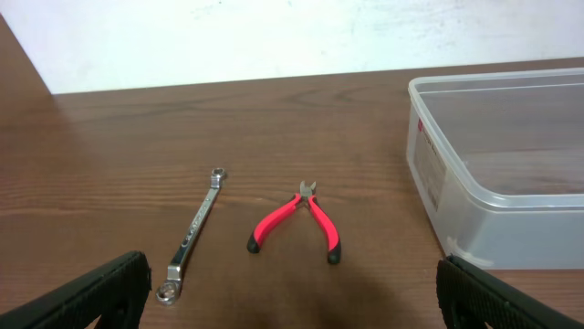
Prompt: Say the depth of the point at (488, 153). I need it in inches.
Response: 14.5 inches, roughly.

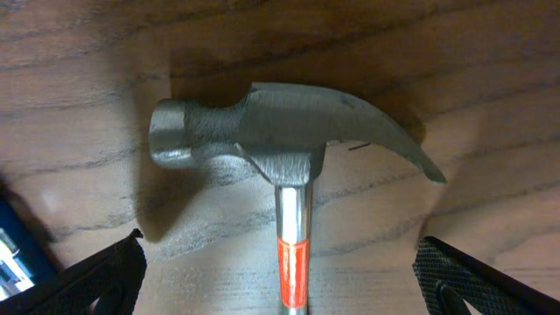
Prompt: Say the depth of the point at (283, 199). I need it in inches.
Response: 2.9 inches, roughly.

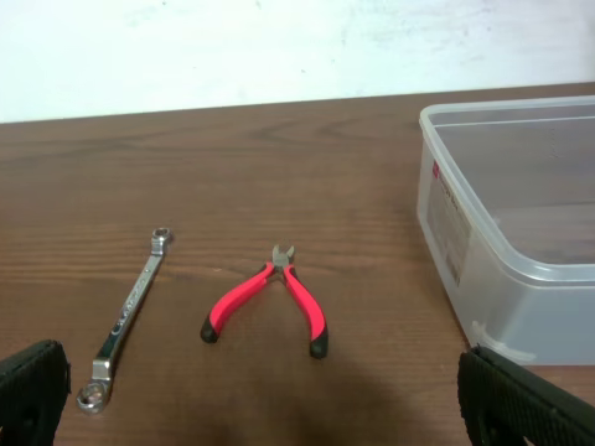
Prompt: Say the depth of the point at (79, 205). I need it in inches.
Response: 16.3 inches, roughly.

